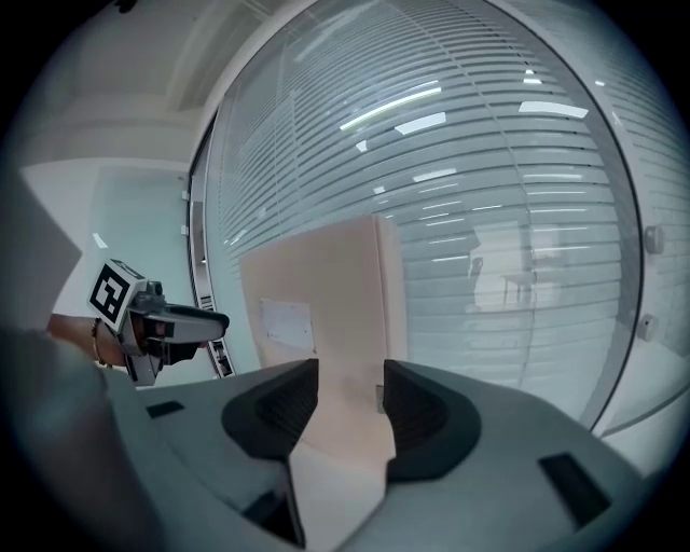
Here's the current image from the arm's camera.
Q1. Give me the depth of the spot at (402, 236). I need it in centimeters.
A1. 18.2 cm.

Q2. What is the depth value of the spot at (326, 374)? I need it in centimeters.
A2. 15.3 cm.

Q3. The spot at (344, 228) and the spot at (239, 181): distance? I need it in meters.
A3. 0.468 m.

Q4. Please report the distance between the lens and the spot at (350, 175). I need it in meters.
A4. 0.208 m.

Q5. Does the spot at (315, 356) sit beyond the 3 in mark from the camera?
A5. Yes.

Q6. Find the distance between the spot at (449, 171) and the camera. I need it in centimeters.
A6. 14.3 cm.

